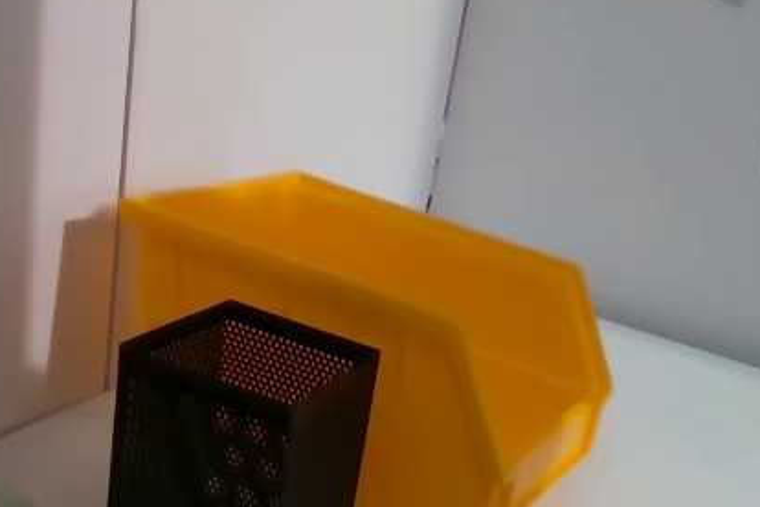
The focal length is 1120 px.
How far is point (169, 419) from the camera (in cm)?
40.0
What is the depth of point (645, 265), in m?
0.899
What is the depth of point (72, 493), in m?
0.502
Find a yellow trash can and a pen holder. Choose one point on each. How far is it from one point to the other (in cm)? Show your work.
Yellow trash can: pixel (316, 234), depth ≈ 61.7 cm
Pen holder: pixel (243, 406), depth ≈ 38.8 cm
Difference in the image plane ≈ 9.4 cm
Depth difference = 61.7 - 38.8 = 22.9 cm
Total distance = sqrt(difference in the image plane^2 + depth difference^2) = sqrt(9.4^2 + 22.9^2) = 24.8 cm
